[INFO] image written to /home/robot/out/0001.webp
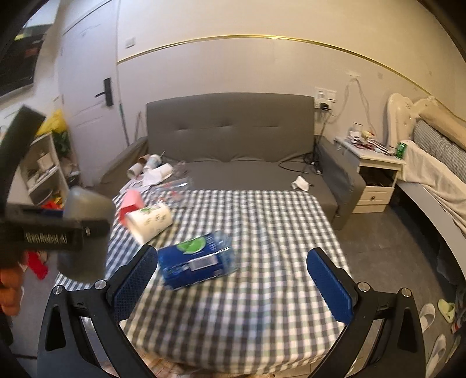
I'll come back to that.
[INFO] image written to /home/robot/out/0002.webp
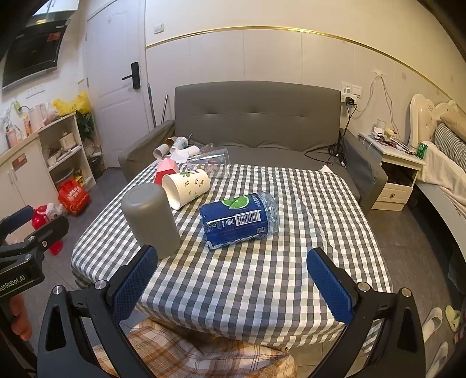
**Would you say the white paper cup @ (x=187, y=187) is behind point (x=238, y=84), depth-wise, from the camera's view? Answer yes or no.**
no

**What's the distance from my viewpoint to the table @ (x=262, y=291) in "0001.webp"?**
Maybe 24 centimetres.

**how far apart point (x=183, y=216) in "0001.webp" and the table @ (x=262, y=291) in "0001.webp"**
My estimate is 24 centimetres.

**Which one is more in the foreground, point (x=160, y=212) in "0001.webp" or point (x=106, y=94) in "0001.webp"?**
Point (x=160, y=212) in "0001.webp" is closer to the camera.

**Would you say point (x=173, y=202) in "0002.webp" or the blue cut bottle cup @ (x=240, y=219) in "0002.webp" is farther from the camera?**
Point (x=173, y=202) in "0002.webp", it's more distant.

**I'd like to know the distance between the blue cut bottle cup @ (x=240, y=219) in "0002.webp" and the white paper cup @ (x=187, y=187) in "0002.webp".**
That's roughly 14 centimetres.

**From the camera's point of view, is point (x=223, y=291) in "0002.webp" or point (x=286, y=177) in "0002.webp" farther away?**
The more distant is point (x=286, y=177) in "0002.webp".

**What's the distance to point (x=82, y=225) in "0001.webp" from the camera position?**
I'd say 13 centimetres.

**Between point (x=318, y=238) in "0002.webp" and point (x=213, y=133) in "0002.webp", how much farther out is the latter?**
91 centimetres more distance.

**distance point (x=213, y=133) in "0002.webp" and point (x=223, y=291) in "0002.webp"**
About 112 centimetres.

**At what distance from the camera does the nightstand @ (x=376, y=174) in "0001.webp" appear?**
It's about 109 centimetres away.

